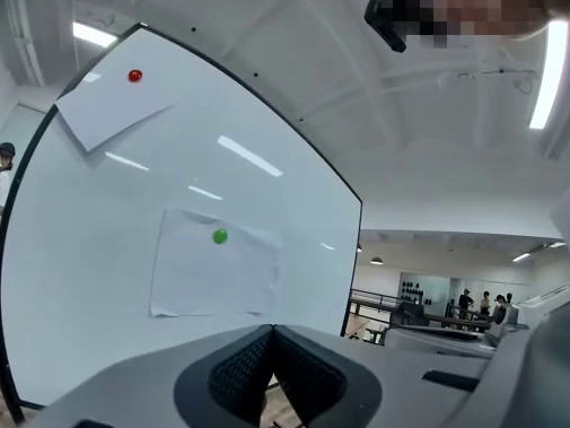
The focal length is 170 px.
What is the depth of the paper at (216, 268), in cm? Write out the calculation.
True size ≈ 20.7 cm
Edge pixels: (212, 314), (221, 219)
Apparent size = √((221 - 212)² + (314 - 219)²) = 95 px
Distance = focal length · true size / apparent size = 170 · 20.7 / 95 = 37.0 cm
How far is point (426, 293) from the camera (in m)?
4.972
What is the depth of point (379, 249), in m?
5.793
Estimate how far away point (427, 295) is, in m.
4.944
